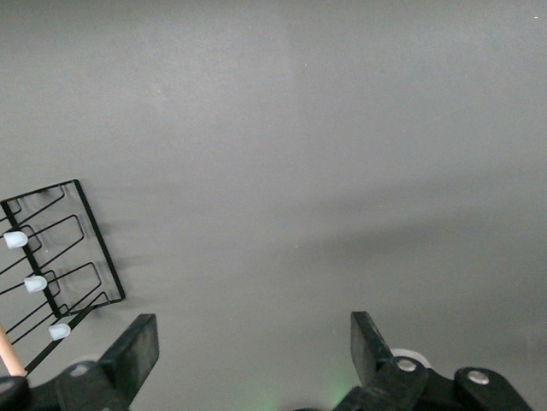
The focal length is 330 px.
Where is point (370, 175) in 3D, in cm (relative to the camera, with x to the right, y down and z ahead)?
(15.5, -5.6, 54.5)

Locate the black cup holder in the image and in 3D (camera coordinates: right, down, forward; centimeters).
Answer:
[60,274], at (-38.1, 11.5, 58.0)

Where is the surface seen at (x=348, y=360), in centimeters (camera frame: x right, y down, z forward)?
(13.6, 28.4, 62.1)

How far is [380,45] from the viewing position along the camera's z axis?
1.642ft

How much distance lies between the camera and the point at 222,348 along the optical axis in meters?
0.614

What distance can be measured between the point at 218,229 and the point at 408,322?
38.6 centimetres

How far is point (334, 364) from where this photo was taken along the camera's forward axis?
62.3 cm

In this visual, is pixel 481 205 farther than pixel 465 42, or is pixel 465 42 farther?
pixel 481 205

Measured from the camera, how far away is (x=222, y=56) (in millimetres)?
503

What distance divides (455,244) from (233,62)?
18.75 inches

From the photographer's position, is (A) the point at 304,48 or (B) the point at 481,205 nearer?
(A) the point at 304,48

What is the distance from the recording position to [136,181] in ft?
1.790

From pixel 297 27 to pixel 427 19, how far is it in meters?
0.196

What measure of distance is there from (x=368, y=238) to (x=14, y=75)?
2.040 ft

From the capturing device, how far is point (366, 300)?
0.594 meters

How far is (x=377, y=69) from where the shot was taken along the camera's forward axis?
50.8 cm

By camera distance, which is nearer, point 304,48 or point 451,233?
point 304,48

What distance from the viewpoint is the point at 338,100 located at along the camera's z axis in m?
0.519
